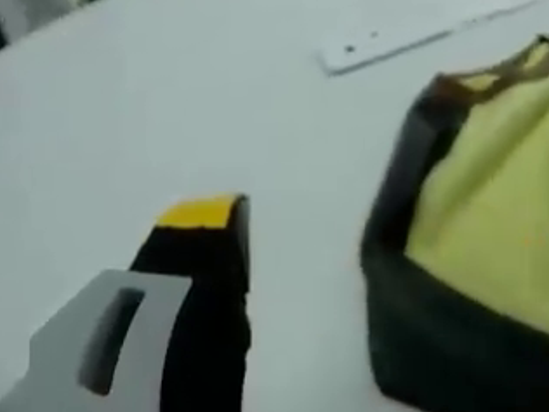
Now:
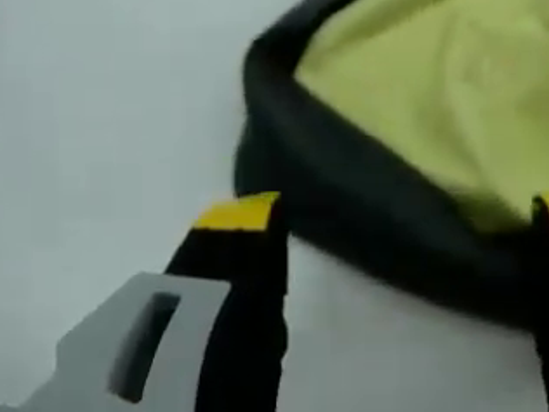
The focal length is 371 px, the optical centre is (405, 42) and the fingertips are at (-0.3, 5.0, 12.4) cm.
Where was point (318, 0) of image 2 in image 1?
[414, 155]
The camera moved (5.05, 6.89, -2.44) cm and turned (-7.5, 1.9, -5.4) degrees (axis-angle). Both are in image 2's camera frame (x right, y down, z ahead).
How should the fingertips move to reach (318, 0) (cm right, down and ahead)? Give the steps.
In image 1: (414, 155)
Lens distortion: small
Without the rotation = (414, 155) rotated by (7.5, -1.9, 5.4) degrees = (394, 104)
Shift in y = 104 - 0 = 104 px
Pixels from centre = 104 - 42 = 62 px
Depth = (focal length * move down - pixels from centre * move ahead) / shift = (371 * 6.89 - 62 * (-2.44)) / 104 = (2556.19 - (-151.28)) / 104 = 2707.47 / 104 = 26.0 cm
Right of the camera: about -6.3 cm
Down from the camera: about -3.0 cm
Offset = (right, down, depth) - fingertips = (-6.3, -3.0, 26.0) - (-0.3, 5.0, 12.4) = (-6.0, -8.0, 13.6) cm
Would the fingertips close on that exact spot? no
